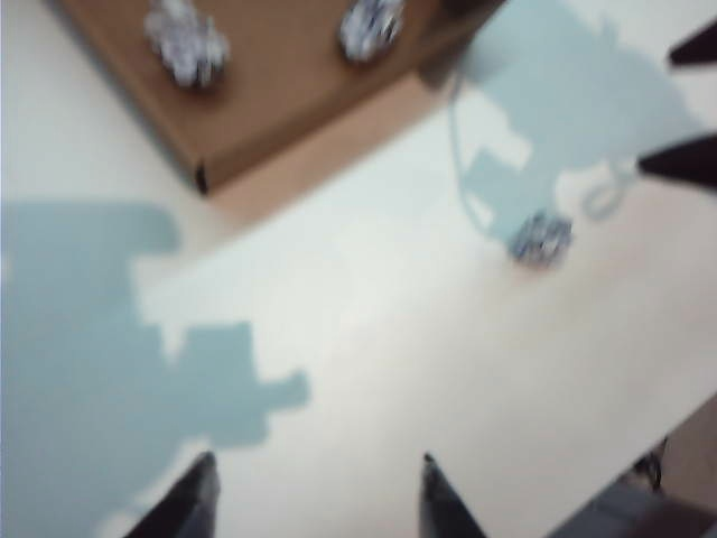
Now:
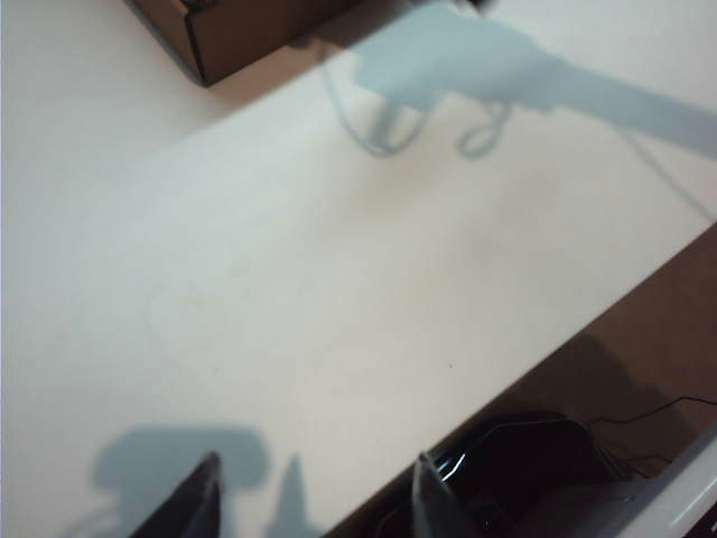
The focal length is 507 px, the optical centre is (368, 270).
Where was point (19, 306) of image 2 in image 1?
out of view
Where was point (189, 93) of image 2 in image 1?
[183, 200]
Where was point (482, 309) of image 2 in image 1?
[509, 484]
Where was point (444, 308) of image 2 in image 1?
[471, 485]
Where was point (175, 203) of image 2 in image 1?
[169, 363]
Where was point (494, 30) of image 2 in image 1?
[561, 118]
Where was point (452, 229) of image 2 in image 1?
[488, 388]
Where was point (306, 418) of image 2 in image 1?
out of view
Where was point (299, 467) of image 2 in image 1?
out of view
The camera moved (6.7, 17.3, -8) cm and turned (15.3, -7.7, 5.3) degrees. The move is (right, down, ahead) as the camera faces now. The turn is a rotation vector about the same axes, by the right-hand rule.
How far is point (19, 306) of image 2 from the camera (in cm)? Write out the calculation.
Match in image 1: out of view, so can't triangulate
Depth ≈ 30.5 cm
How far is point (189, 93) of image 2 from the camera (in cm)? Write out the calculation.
Match in image 1: (183, 200)
Lens distortion: small
Without the rotation = (183, 200) rotated by (-15.3, 7.7, -5.3) degrees = (258, 350)
Shift in y = 350 - 93 = 257 px
Pixels from centre = 350 - 270 = 80 px
Depth = (focal length · move down - pixels from centre · move ahead) / shift = (507 · 17.3 - 80 · (-8)) / 257 = (8771.1 - (-640)) / 257 = 9411.1 / 257 = 36.6 cm
